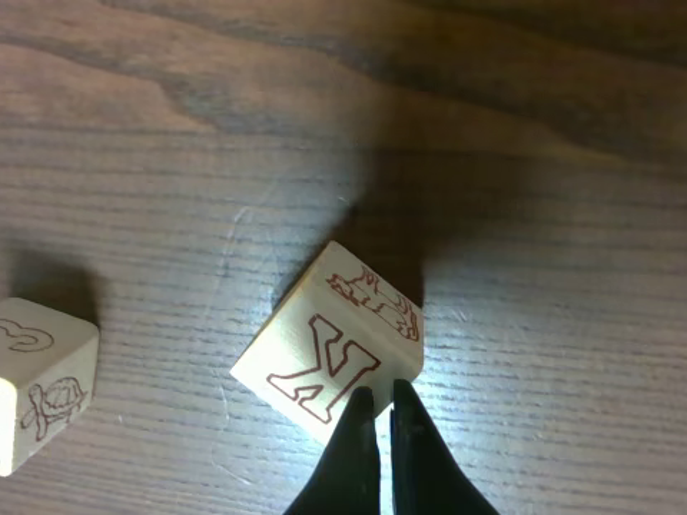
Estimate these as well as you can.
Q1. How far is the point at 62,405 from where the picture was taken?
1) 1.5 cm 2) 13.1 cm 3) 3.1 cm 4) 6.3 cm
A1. 2

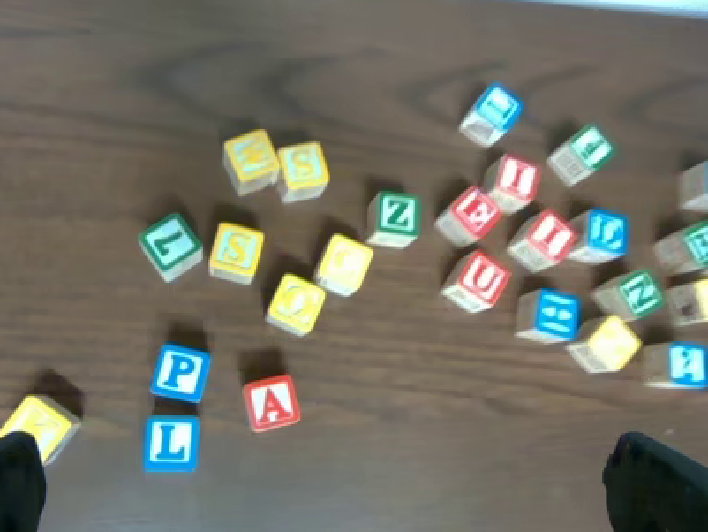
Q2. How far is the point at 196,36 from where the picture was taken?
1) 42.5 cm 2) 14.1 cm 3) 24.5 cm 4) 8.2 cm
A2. 1

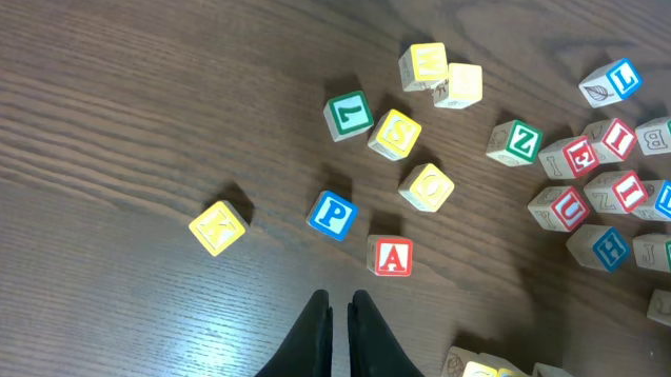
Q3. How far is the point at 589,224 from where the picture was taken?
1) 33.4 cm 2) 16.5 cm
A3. 1

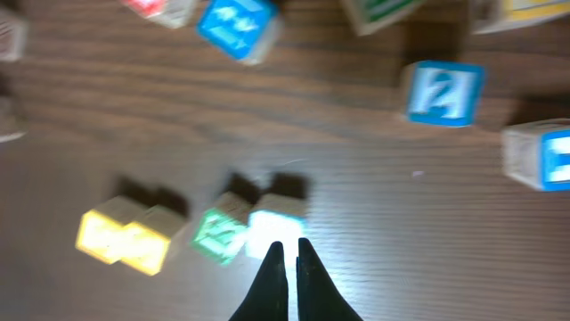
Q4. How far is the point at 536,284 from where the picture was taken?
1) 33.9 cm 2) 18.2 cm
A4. 2

